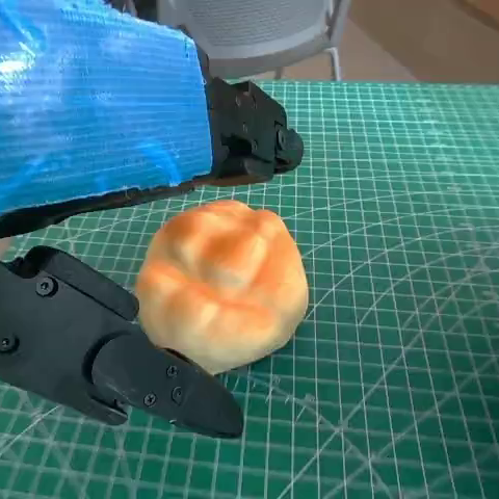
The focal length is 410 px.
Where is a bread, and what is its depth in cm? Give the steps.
Position in the image: (221, 290)
Edges: (193, 208), (245, 363)
Span in the image = √((245 - 193)² + (363 - 208)²) = 163 px
Physical span ≈ 6.9 cm
Distance = focal length · physical span / span in the image = 410 · 6.9 / 163 = 17.4 cm
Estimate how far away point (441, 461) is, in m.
0.15
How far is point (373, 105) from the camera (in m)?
0.31
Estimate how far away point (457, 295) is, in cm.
19.8
